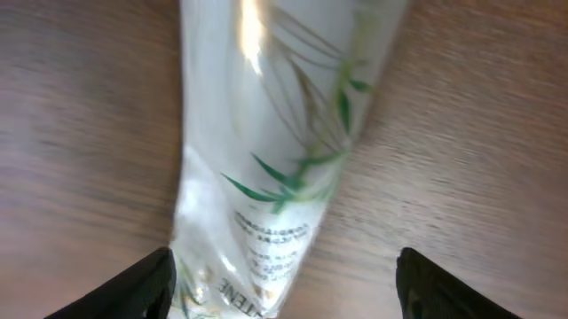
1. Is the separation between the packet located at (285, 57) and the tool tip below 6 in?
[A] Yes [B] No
A
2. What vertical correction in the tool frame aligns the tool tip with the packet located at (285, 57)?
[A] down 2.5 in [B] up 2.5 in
B
